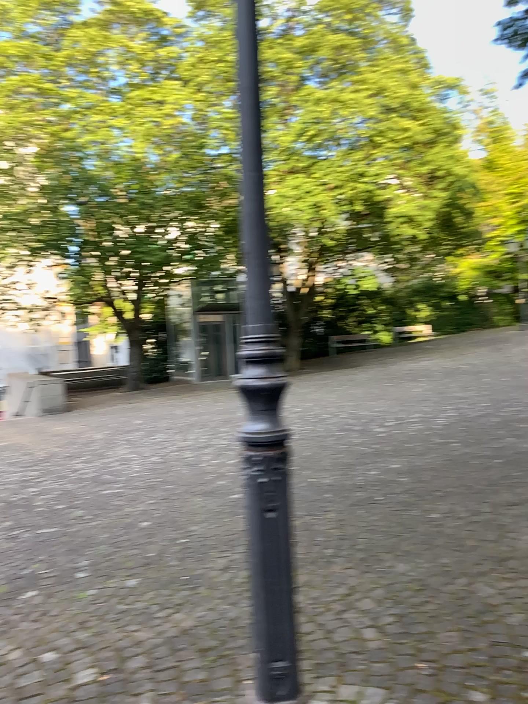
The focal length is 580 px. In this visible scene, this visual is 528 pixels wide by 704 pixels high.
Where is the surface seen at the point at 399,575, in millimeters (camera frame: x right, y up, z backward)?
(727, -1232, -3125)

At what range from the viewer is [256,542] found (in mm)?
3869

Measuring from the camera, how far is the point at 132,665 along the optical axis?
2549 millimetres

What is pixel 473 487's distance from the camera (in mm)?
4371

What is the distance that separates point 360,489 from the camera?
464cm

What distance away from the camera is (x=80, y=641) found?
2.82 meters

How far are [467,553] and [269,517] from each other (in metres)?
1.58

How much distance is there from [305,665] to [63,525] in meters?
2.78

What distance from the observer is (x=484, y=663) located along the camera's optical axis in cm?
225

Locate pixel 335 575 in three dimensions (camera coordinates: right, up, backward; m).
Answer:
(0.40, -1.26, -3.20)

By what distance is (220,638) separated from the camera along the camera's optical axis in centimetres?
263

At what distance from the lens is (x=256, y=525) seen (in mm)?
4234

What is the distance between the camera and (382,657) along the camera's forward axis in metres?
2.36

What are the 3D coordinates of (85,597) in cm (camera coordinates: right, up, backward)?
(-100, -142, -330)

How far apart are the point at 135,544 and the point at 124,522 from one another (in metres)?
0.51
